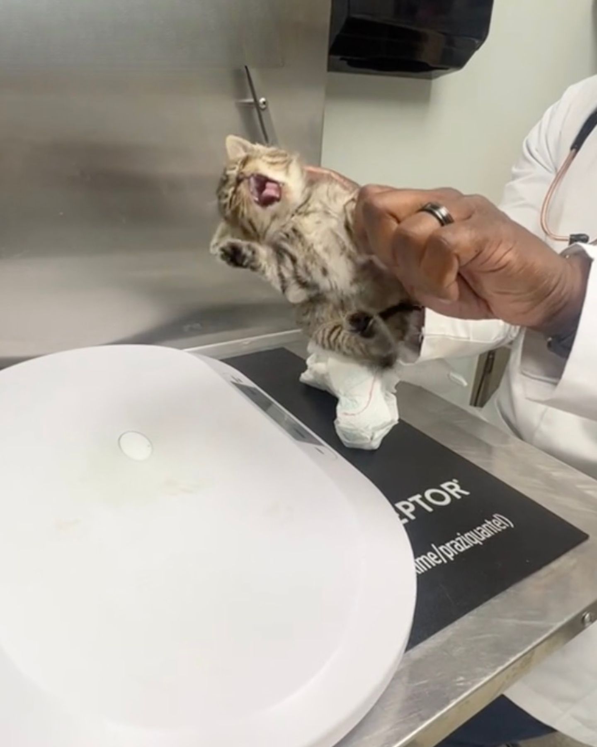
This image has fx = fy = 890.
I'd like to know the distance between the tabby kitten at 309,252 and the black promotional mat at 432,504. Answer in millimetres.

228 millimeters.

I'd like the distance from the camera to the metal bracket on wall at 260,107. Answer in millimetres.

838 millimeters.

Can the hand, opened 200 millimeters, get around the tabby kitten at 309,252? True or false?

True.

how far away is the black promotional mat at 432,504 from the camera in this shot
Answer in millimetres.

680 millimeters.

